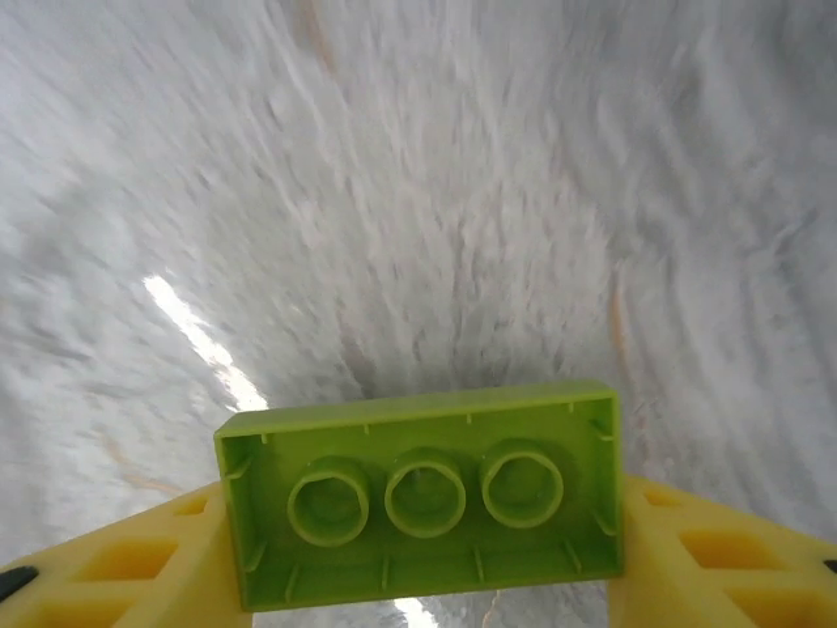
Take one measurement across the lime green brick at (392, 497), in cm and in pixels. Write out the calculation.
Actual size ≈ 6.1 cm
Opposite edges: (231, 513), (619, 476)
Size in the image = sqrt((619 - 231)^2 + (513 - 476)^2) = 390 px
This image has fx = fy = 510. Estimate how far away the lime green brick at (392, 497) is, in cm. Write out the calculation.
Distance from the camera = focal length * actual size / size in the image = 510 * 6.1 / 390 = 8.0 cm
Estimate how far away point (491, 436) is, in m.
0.084
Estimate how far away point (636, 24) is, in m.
0.107
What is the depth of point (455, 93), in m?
0.109
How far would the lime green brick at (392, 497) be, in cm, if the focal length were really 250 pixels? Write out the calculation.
Distance from the camera = focal length * actual size / size in the image = 250 * 6.1 / 390 = 3.9 cm
